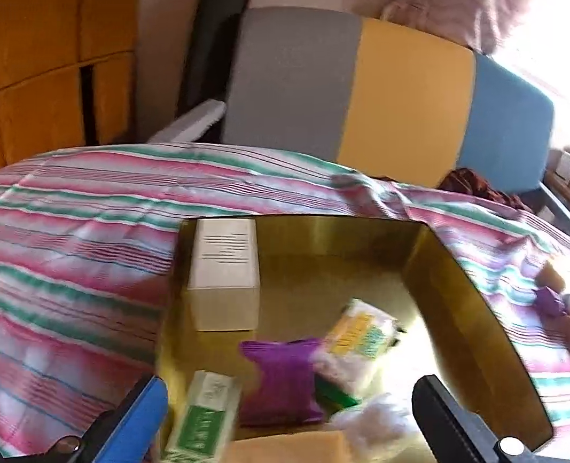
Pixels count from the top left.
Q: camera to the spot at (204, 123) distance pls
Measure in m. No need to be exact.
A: 0.84 m
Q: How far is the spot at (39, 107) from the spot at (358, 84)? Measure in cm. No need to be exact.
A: 95 cm
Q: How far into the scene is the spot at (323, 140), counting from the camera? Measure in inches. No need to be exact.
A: 39 in
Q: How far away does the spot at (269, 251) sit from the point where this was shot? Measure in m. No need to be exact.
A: 0.35 m
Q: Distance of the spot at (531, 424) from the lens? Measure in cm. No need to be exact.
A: 17 cm
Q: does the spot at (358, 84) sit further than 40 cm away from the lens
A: yep
